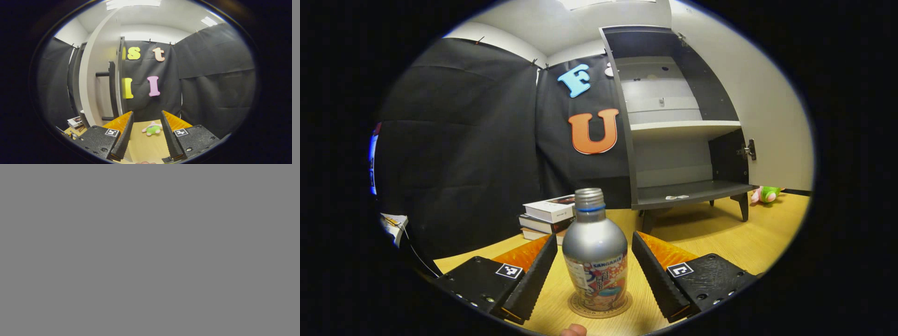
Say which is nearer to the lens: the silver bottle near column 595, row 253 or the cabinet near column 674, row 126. the silver bottle
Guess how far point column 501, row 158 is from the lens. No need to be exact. 73 cm
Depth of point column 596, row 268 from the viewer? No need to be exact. 10 cm
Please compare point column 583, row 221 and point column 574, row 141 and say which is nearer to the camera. point column 583, row 221
